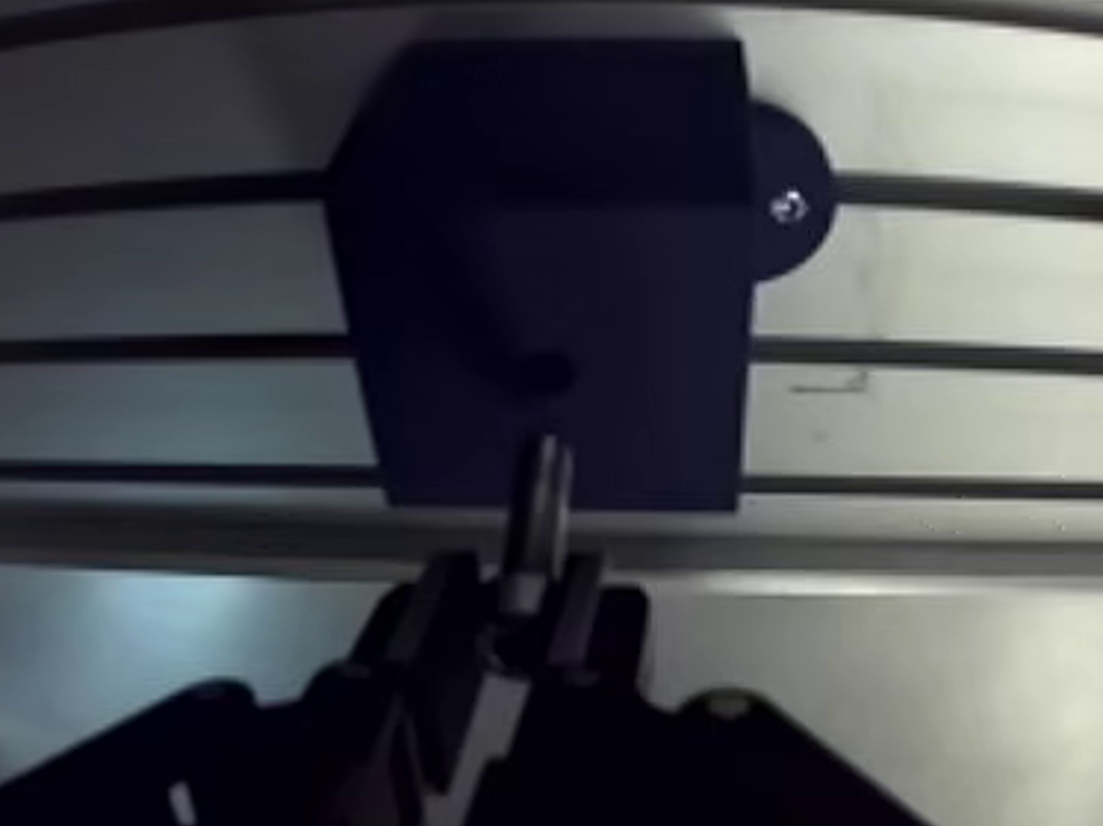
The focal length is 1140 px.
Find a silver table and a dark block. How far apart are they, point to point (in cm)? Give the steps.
Silver table: pixel (1072, 461), depth ≈ 32.3 cm
Dark block: pixel (541, 222), depth ≈ 18.5 cm
Difference in the image plane ≈ 13.8 cm
Depth difference = 32.3 - 18.5 = 13.8 cm
Total distance = √(difference in the image plane² + depth difference²) = √(13.8² + 13.8²) = 19.5 cm
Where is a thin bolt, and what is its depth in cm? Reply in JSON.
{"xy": [535, 505], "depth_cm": 18.7}
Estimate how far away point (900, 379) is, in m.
0.301
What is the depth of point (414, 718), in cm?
13.8
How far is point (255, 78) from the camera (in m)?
0.231
